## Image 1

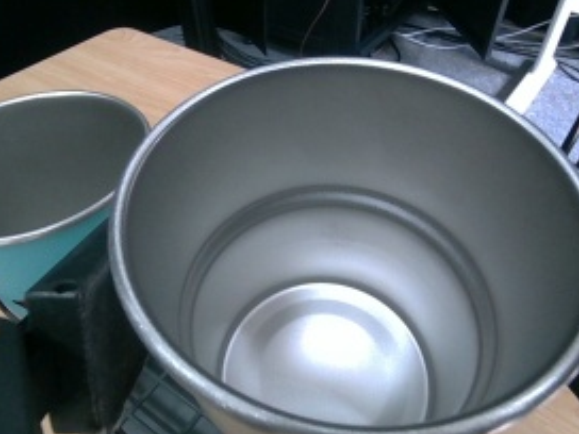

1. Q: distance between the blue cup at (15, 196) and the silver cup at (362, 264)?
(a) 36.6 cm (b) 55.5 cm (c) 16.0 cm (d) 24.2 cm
(c) 16.0 cm
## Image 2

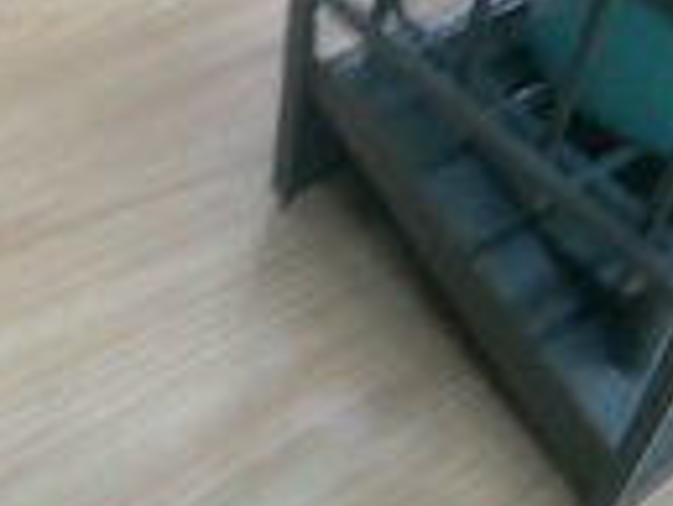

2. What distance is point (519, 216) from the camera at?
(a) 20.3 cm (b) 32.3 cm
(a) 20.3 cm
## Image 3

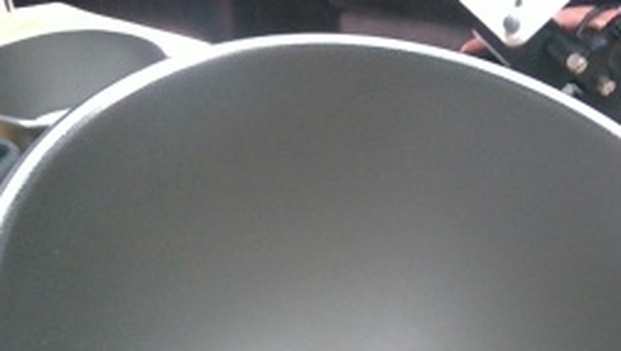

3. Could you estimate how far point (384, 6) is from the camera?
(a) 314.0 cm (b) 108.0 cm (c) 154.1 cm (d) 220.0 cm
(b) 108.0 cm
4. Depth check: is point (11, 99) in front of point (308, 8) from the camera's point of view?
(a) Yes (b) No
(a) Yes
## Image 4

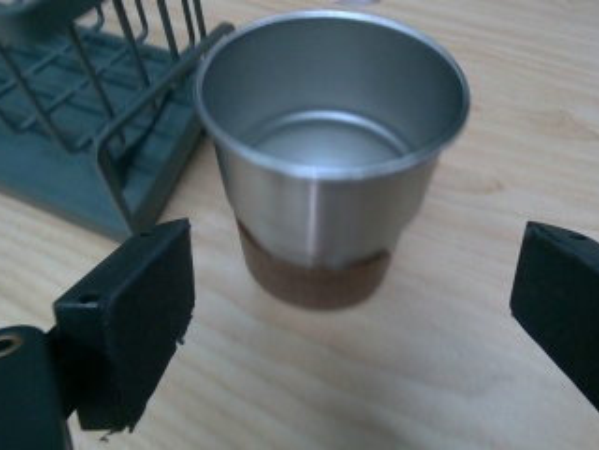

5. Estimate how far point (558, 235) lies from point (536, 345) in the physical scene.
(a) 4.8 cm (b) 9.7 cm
(b) 9.7 cm
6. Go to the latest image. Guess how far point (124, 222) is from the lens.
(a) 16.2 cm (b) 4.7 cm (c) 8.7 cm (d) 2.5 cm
(a) 16.2 cm
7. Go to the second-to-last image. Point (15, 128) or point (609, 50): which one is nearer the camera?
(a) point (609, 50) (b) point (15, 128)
(b) point (15, 128)
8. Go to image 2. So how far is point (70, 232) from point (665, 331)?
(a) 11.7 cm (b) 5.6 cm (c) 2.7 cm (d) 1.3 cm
(a) 11.7 cm
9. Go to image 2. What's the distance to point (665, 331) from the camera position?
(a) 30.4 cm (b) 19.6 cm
(b) 19.6 cm
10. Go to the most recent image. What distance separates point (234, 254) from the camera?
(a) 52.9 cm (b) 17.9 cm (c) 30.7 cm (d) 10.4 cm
(b) 17.9 cm
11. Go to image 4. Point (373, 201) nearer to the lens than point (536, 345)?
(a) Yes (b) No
(a) Yes
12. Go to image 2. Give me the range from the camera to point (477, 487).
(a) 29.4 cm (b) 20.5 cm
(b) 20.5 cm
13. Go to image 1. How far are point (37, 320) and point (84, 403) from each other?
1.5 cm
